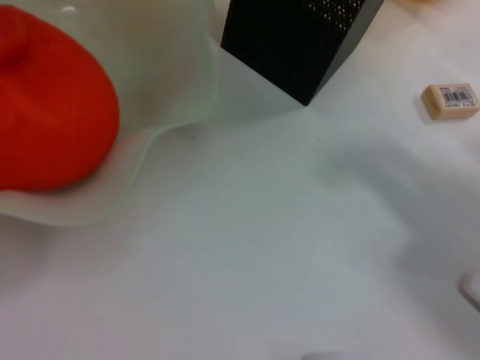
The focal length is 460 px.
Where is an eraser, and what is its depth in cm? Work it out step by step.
Pixel: (450, 101)
Endpoints: (449, 84), (450, 120)
Size in the image = sqrt((450 - 449)^2 + (120 - 84)^2) = 36 px
Actual size: about 2.4 cm
Depth = focal length * actual size / size in the image = 460 * 2.4 / 36 = 30.7 cm
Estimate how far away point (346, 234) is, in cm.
25.7
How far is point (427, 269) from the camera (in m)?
0.257
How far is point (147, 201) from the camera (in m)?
0.243
